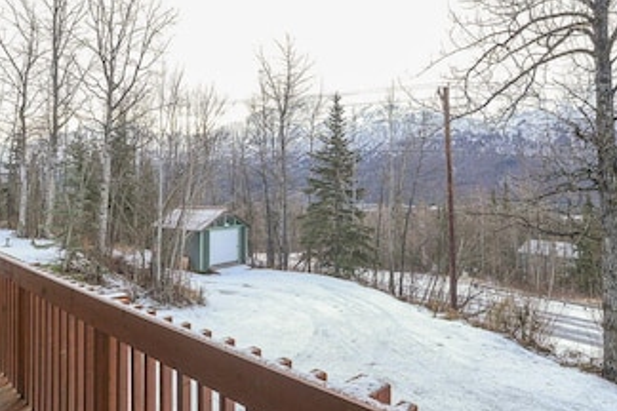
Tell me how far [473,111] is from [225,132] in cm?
632

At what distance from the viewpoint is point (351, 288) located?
14604mm

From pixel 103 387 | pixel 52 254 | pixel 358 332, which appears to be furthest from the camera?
pixel 52 254

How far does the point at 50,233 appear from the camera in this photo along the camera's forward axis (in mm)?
16431

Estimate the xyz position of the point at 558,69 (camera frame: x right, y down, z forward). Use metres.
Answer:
(3.91, -2.15, 8.17)

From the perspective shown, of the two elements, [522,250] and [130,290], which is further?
[522,250]

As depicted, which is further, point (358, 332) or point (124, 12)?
point (124, 12)

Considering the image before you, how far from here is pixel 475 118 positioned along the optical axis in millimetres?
8940

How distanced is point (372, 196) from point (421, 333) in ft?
51.3

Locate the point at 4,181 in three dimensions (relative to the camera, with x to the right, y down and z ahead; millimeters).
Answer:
(-13525, -1089, 22733)

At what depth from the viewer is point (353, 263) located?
21.9m

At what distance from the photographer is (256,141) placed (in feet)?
75.5

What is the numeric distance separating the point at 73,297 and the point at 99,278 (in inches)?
339

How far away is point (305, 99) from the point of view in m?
22.0

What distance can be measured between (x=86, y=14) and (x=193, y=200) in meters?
7.61

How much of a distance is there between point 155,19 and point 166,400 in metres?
13.2

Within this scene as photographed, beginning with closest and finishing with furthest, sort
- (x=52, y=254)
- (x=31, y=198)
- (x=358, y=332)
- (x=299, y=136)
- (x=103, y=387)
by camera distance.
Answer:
(x=103, y=387), (x=358, y=332), (x=52, y=254), (x=31, y=198), (x=299, y=136)

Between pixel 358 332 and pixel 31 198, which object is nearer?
pixel 358 332

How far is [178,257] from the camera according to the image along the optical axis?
10.8 meters

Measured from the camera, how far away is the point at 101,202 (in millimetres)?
12002

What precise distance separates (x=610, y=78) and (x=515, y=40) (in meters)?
1.48

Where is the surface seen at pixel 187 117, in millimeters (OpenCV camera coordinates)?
(-2879, -2108, 12133)

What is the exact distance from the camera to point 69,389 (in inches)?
104
